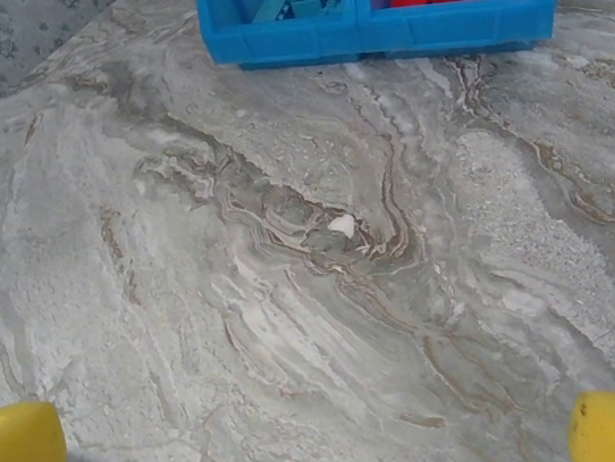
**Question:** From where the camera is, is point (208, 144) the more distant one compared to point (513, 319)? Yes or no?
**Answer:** Yes

